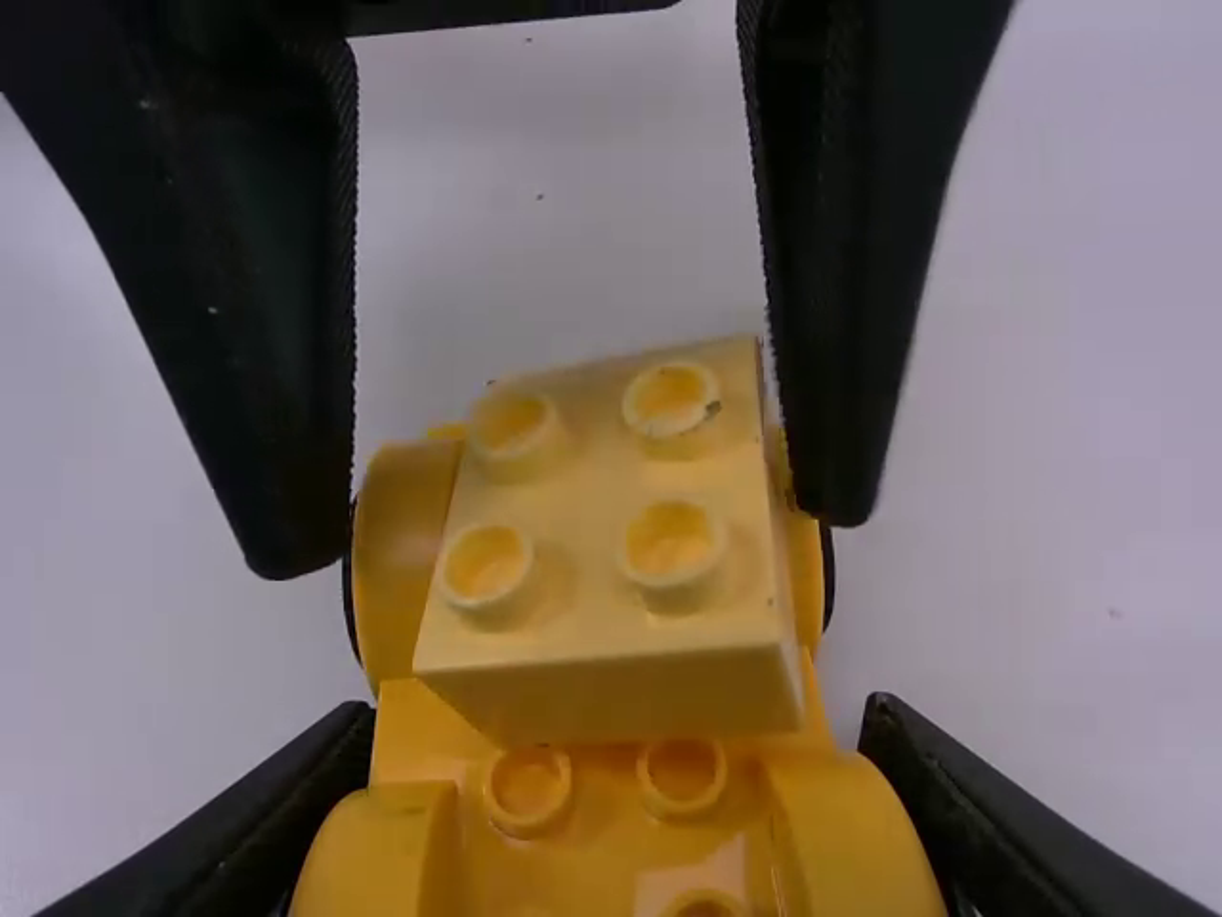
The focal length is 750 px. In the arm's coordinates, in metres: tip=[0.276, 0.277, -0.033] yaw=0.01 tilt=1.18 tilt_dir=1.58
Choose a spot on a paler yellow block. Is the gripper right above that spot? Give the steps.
Paler yellow block: at (608, 602)
Spot straight below the gripper: (618, 741)
Offset right in the picture ≈ 0.000 m
Offset up in the picture ≈ -0.001 m
Picture right, in the arm's axes = (cos(yaw), sin(yaw)) = (cos(0.01), sin(0.01)) = (1.000, 0.010)
Picture up, in the arm's axes = (-sin(yaw), cos(yaw)) = (-0.010, 1.000)
Move = offset right * picture right + offset up * picture up = 0.000 * (1.000, 0.010) + (-0.001) * (-0.010, 1.000) = (0.000, -0.001) m
Target = tip + move = (0.276, 0.277) + (0.000, -0.001) = (0.276, 0.276) m
Distance to move = sqrt(0.000^2 + (-0.001)^2) = 0.001 m
Lined up (within 0.02 m)? 0.001 < 0.02, so yes
